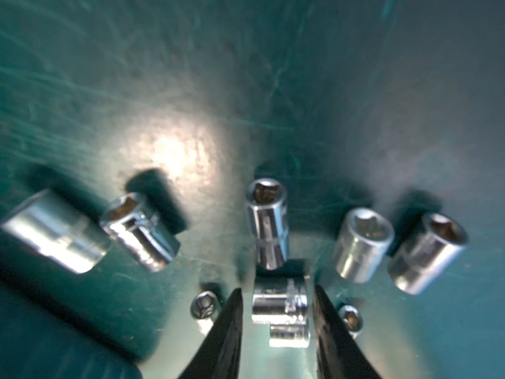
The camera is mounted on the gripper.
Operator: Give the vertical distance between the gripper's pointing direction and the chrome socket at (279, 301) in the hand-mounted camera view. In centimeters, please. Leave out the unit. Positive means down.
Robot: -1.4
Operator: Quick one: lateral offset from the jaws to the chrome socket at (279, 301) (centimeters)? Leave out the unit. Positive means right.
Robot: 0.2
